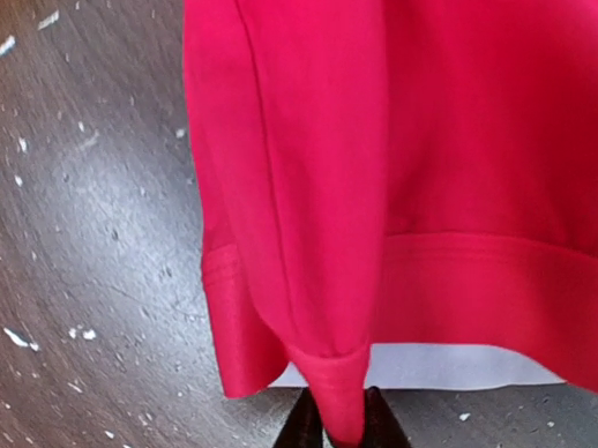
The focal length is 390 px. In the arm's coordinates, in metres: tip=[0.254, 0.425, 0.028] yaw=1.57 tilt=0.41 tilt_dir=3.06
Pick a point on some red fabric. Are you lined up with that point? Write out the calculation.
Red fabric: at (443, 112)
Going straight down, the gripper lands at: (341, 404)
Offset right in the picture ≈ 0.031 m
Offset up in the picture ≈ 0.077 m
Picture right, in the arm's axes = (cos(yaw), sin(yaw)) = (cos(1.57), sin(1.57)) = (0.001, 1.000)
Picture up, in the arm's axes = (-sin(yaw), cos(yaw)) = (-1.000, 0.001)
Move = offset right · picture right + offset up · picture up = 0.031 · (0.001, 1.000) + 0.077 · (-1.000, 0.001) = (-0.077, 0.031) m
Target = tip + move = (0.254, 0.425) + (-0.077, 0.031) = (0.177, 0.456) m
Distance to move = √((-0.077)² + 0.031²) = 0.083 m
Lined up (within 0.02 m)? 0.083 ≥ 0.02, so no
